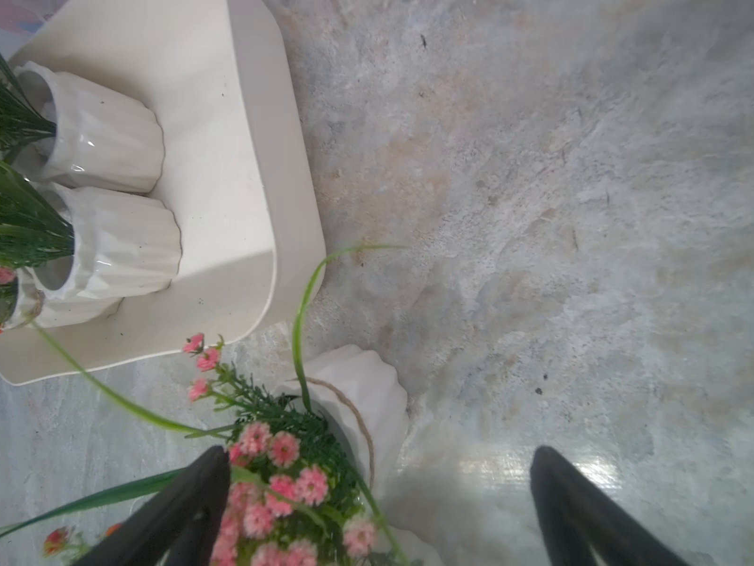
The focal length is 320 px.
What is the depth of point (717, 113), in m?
0.161
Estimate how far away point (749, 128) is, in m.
0.157
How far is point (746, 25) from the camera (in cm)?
15.5
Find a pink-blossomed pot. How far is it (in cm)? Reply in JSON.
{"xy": [123, 262], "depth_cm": 26.1}
